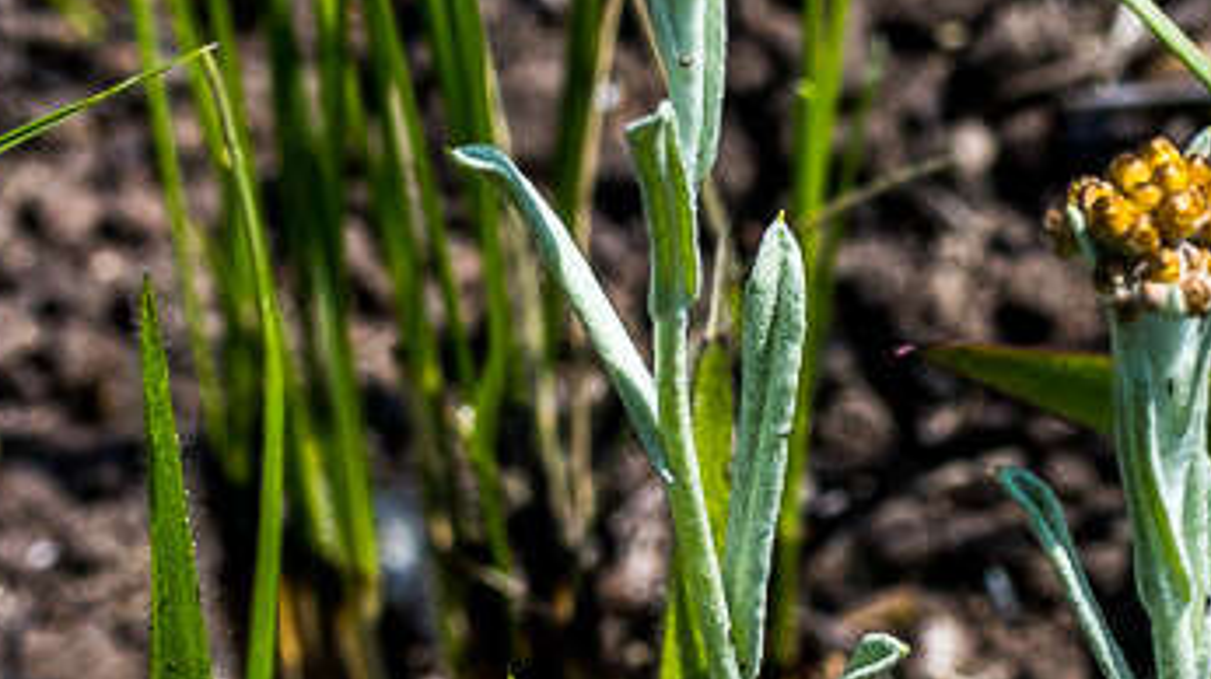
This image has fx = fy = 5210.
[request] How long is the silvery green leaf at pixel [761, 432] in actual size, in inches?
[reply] 1.2
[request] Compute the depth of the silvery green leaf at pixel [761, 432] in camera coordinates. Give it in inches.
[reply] 13.4
